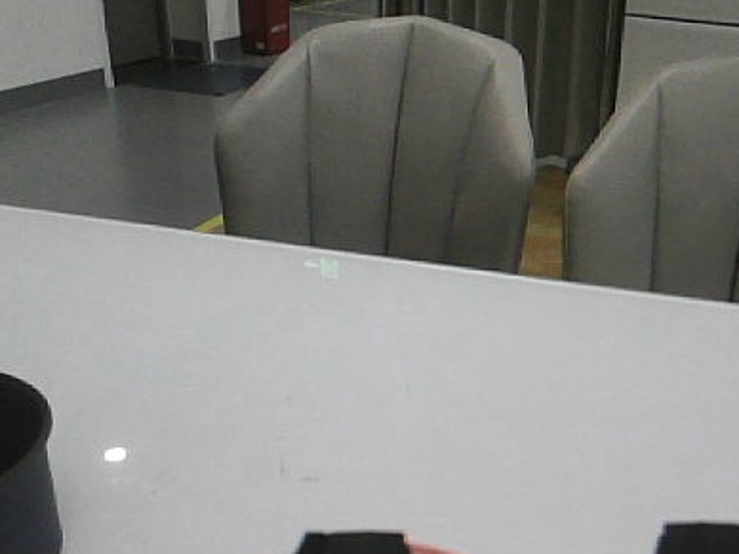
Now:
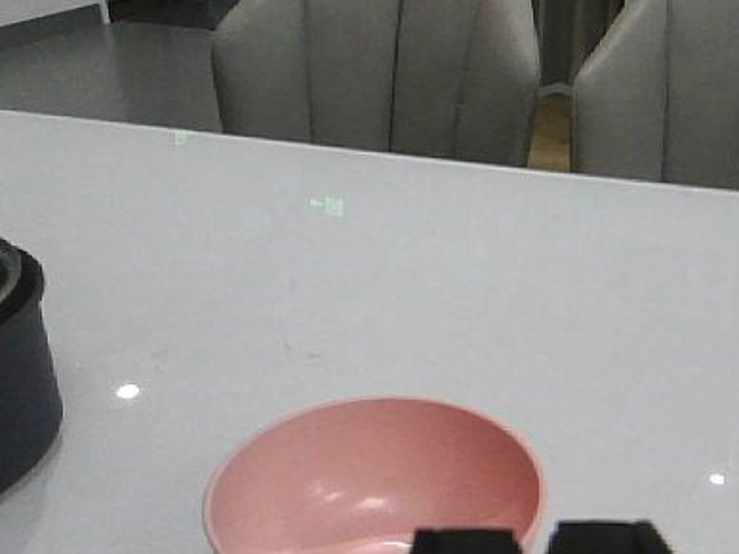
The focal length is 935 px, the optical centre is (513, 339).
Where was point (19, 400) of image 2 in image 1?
[23, 539]
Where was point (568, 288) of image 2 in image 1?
[558, 407]
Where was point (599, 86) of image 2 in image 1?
[591, 188]
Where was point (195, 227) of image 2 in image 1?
[196, 336]
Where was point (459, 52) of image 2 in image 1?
[457, 148]
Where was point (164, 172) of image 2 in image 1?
[167, 275]
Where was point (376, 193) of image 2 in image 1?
[373, 300]
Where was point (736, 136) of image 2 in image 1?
[723, 235]
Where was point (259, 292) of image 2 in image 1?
[257, 408]
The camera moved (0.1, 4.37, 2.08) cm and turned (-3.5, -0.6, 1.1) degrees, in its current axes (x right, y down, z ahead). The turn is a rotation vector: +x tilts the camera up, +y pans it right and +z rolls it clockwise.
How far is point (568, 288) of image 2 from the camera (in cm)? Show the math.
Same point in image 1: (558, 407)
Lens distortion: small
With the camera's turn undone = (558, 407) rotated by (3.5, 0.6, -1.1) degrees = (568, 349)
Shift in y = 349 - 288 = 61 px
Pixels from centre = 349 - 339 = 10 px
Depth = (focal length × move down - pixels from centre × move ahead) / shift = (935 × 4.37 - 10 × 2.08) / 61 = (4085.95 - 20.8) / 61 = 4065.15 / 61 = 66.6 cm
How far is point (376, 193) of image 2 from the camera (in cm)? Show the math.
Same point in image 1: (373, 300)
Lens distortion: small
With the camera's turn undone = (373, 300) rotated by (3.5, 0.6, -1.1) degrees = (381, 245)
Shift in y = 245 - 193 = 52 px
Pixels from centre = 245 - 339 = -94 px
Depth = (focal length × move down - pixels from centre × move ahead) / shift = (935 × 4.37 - (-94) × 2.08) / 52 = (4085.95 - (-195.52)) / 52 = 4281.47 / 52 = 82.3 cm
